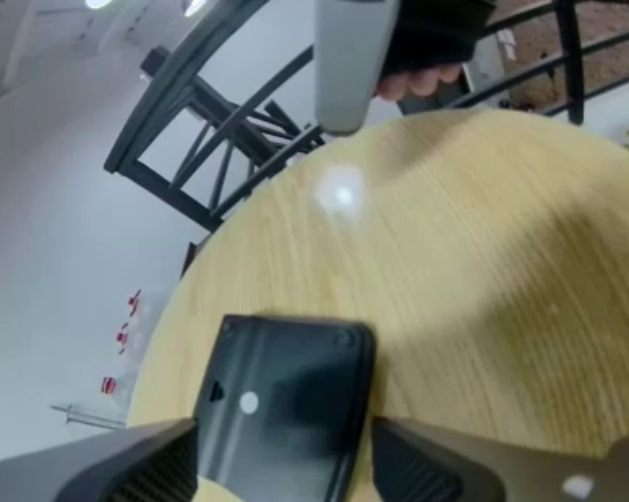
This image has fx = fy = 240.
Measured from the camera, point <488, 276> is 0.105m away.
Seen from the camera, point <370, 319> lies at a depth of 0.131m.
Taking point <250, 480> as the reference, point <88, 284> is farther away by 1.158m.
